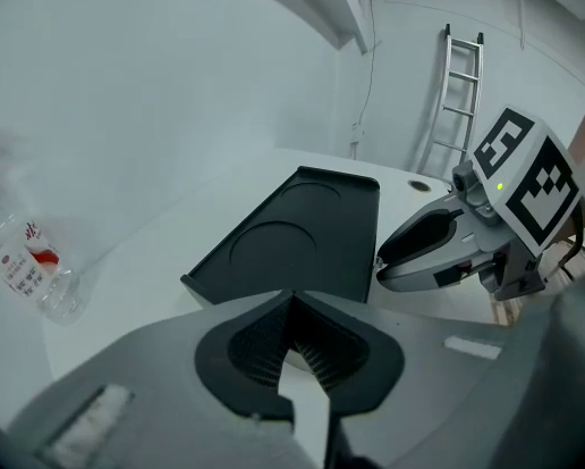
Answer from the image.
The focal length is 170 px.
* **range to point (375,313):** 75mm
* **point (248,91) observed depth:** 378mm
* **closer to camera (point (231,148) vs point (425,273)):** Point (425,273)
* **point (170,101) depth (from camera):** 223mm
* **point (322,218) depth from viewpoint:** 193mm
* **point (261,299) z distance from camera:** 98mm
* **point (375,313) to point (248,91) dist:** 561mm
